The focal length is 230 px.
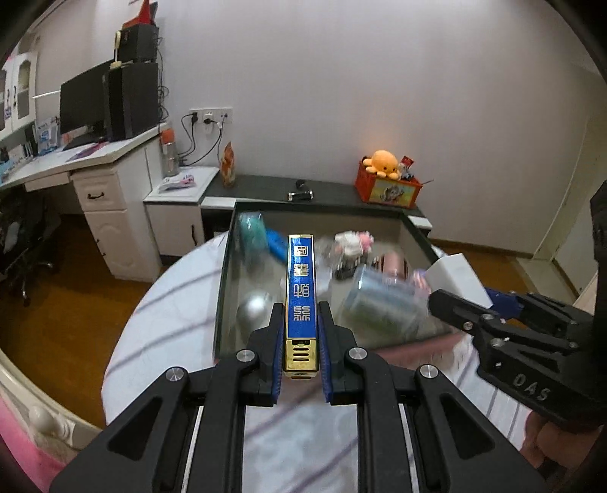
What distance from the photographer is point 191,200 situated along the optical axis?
3.077ft

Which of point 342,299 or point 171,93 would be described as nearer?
point 342,299

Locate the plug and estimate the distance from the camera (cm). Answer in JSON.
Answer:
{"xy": [459, 275], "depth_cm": 13.0}

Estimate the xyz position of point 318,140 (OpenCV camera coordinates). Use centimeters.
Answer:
(10.9, -58.8, 115.6)

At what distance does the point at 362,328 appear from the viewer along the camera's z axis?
0.249 m

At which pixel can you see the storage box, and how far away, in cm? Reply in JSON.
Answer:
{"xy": [224, 288], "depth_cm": 21.6}

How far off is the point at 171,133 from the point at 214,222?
1.791ft

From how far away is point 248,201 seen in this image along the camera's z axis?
328 millimetres

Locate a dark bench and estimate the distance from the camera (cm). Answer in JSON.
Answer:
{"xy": [322, 189], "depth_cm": 121.0}

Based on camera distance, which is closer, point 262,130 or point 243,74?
point 243,74

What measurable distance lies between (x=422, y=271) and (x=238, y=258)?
23.6 centimetres

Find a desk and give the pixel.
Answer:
(95, 170)

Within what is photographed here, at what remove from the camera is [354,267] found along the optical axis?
1.036 feet

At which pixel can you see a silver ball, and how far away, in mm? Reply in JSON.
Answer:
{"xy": [253, 309], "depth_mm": 207}

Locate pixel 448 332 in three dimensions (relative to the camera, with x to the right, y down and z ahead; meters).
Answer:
(0.154, 0.085, 0.193)

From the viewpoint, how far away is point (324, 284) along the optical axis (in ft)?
0.753

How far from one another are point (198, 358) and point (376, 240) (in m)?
0.322

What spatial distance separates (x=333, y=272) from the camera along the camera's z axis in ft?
1.020

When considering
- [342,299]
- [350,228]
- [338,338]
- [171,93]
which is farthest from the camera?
[171,93]

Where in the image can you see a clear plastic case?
(383, 303)

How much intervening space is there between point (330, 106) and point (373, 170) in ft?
1.321

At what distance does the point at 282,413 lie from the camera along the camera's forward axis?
17.1 cm

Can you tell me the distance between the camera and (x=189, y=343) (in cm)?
21.0
